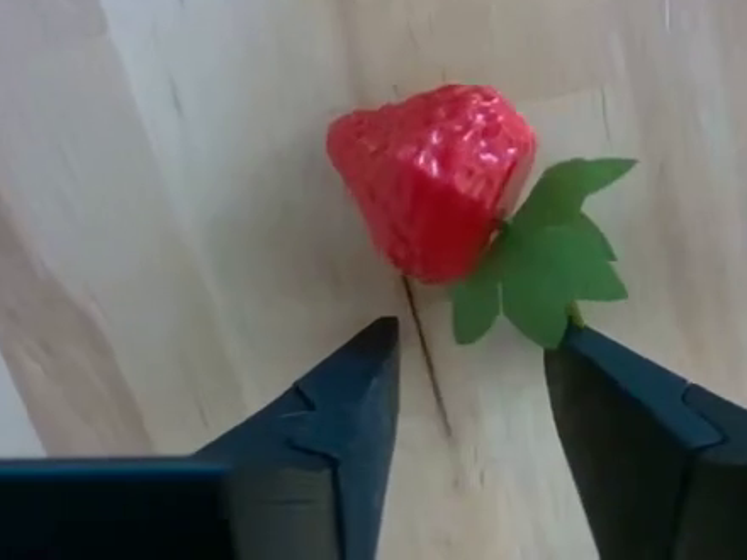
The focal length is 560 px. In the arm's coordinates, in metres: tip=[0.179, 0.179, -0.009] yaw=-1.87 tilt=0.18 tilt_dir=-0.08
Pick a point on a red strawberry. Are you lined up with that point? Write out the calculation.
Red strawberry: at (433, 179)
Where the gripper would land: (483, 342)
Gap right in the picture ≈ -0.009 m
Gap up in the picture ≈ 0.034 m
Picture right, in the arm's axes = (cos(yaw), sin(yaw)) = (cos(-1.87), sin(-1.87)) = (-0.295, -0.956)
Picture up, in the arm's axes = (-sin(yaw), cos(yaw)) = (0.956, -0.295)
Move = gap right × picture right + gap up × picture up = -0.009 × (-0.295, -0.956) + 0.034 × (0.956, -0.295) = (0.035, -0.001) m
Goal = tip + move = (0.179, 0.179) + (0.035, -0.001) = (0.214, 0.178) m
Length of the move = √(0.035² + (-0.001)²) = 0.035 m
Lined up (within 0.02 m)? 0.035 ≥ 0.02, so no
